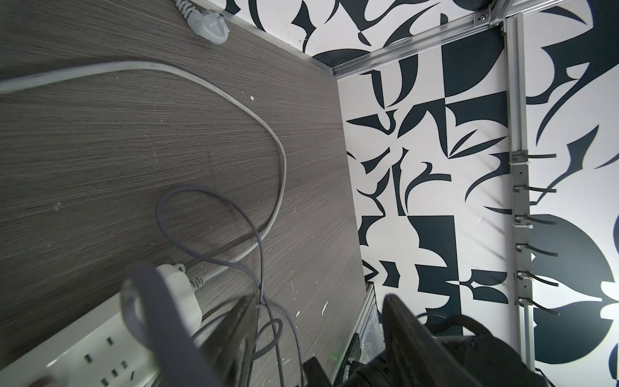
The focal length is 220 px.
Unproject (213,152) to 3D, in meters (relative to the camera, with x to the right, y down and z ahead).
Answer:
(-0.138, -0.044, 0.292)

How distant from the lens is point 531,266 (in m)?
0.595

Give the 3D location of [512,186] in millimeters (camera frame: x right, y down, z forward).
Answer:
(519, 0, 569)

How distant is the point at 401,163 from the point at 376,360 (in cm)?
71.4

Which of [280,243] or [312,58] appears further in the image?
[312,58]

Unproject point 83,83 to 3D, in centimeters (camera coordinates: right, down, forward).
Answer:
(-20.2, -8.4, 18.8)

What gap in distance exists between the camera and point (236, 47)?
342mm

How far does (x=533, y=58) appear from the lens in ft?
1.704

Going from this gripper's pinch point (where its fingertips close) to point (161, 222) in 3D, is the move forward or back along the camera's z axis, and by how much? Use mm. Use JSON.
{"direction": "forward", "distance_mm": 133}

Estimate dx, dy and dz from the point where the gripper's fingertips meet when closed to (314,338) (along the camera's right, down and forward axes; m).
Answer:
(-0.002, 0.264, 0.381)

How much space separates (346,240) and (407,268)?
287 mm

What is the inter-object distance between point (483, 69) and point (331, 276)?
0.647 m

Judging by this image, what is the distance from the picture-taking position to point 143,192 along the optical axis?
220mm

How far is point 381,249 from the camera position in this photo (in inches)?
31.96

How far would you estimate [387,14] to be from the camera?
1.578ft

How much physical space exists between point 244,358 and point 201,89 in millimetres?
300

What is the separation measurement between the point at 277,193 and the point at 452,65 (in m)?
0.588

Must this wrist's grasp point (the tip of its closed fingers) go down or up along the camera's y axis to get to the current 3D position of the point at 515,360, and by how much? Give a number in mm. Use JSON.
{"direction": "down", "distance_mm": 52}

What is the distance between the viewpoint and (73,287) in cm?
17.4

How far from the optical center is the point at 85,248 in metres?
0.181

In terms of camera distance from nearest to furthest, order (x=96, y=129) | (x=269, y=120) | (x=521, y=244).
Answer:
(x=96, y=129), (x=269, y=120), (x=521, y=244)

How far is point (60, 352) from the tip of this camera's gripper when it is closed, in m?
0.171

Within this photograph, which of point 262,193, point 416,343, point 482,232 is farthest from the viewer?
point 482,232

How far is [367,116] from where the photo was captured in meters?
0.737

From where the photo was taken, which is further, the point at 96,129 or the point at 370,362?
the point at 96,129

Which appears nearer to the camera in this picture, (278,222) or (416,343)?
(416,343)

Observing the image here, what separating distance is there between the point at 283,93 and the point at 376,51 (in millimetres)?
385
